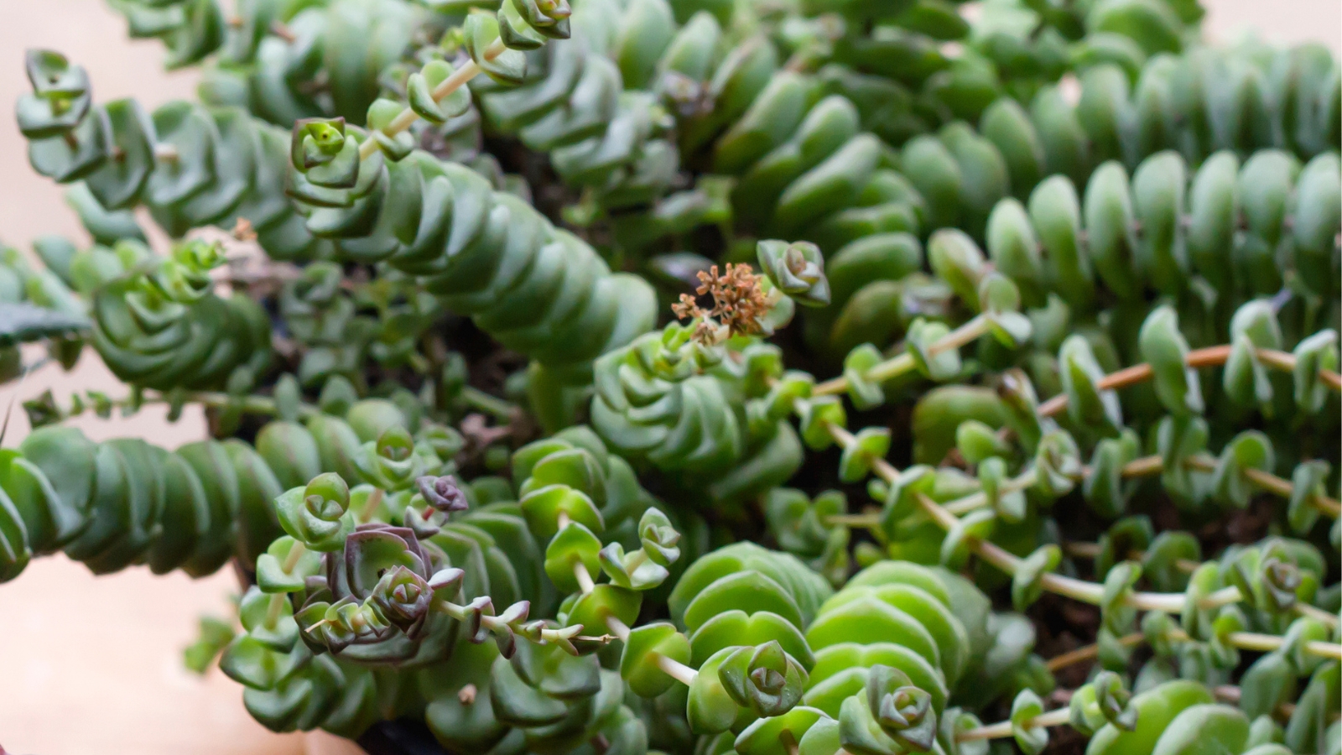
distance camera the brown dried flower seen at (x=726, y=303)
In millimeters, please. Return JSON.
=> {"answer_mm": 256}
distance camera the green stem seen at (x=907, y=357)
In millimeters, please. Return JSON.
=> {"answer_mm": 312}
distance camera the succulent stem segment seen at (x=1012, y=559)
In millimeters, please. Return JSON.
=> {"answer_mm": 310}
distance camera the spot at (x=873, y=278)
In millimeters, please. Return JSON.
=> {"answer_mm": 363}
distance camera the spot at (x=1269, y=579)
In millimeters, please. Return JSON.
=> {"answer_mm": 289}
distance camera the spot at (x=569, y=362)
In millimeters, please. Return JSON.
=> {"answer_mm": 305}
